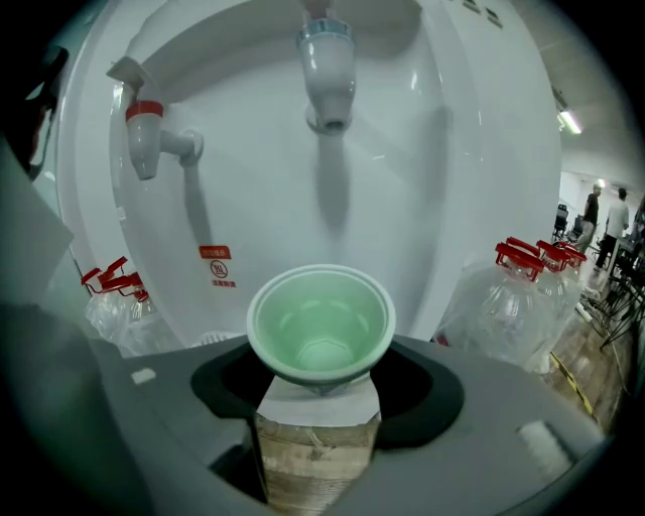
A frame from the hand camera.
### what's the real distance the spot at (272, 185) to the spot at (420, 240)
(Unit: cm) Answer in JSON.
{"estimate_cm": 11.2}

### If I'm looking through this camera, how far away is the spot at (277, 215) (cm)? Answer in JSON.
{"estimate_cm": 10.4}

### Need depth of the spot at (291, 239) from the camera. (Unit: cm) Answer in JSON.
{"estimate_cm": 11.0}

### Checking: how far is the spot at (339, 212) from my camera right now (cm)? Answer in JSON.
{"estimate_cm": 10.1}

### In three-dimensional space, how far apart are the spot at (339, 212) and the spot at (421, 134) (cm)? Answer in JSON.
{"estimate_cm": 7.7}

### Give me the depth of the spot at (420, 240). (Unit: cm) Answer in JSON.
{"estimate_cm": 9.9}

